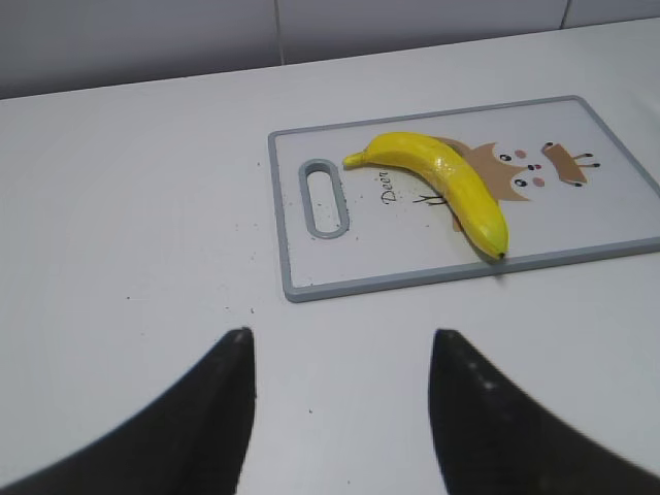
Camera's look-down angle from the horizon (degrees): 50
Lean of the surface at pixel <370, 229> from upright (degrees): 89
